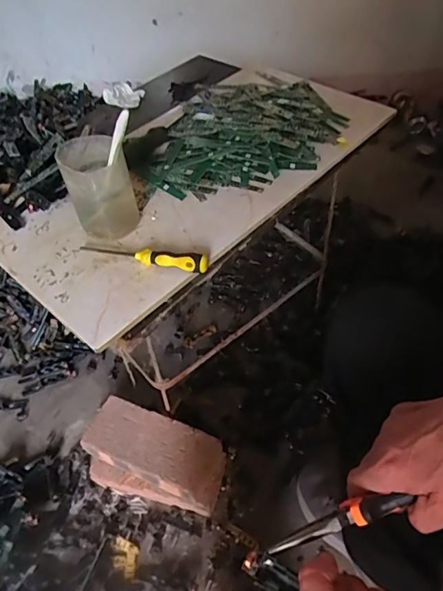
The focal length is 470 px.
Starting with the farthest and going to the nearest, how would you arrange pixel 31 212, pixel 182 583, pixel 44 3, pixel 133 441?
1. pixel 44 3
2. pixel 133 441
3. pixel 182 583
4. pixel 31 212

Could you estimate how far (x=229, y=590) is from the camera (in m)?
0.706

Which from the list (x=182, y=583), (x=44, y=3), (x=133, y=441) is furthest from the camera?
(x=44, y=3)

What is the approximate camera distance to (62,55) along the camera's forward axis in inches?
61.01

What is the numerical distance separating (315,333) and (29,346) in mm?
619

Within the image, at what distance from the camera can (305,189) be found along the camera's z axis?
0.652 meters

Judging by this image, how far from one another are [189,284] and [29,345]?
622 mm

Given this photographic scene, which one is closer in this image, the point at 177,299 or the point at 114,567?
the point at 177,299

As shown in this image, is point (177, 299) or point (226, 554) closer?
point (177, 299)

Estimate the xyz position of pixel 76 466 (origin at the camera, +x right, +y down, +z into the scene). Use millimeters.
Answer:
(-265, 313, 850)

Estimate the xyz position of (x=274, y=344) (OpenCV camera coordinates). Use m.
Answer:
(0.113, 0.104, 0.988)

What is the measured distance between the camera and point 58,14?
1.471 m

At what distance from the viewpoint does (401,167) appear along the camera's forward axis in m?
1.243

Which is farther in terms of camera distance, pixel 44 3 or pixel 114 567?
pixel 44 3

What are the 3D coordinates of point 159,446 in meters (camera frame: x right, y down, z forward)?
(-0.103, 0.251, 0.776)

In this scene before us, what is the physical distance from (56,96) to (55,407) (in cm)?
113.3

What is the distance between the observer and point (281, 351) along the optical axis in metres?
0.948

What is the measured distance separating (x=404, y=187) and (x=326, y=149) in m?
0.653

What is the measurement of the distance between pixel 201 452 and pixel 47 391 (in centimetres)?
38.7

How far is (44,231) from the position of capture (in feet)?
2.010

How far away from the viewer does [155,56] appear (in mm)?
1523

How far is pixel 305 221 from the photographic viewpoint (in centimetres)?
113.0

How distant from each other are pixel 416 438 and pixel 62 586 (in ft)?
2.095
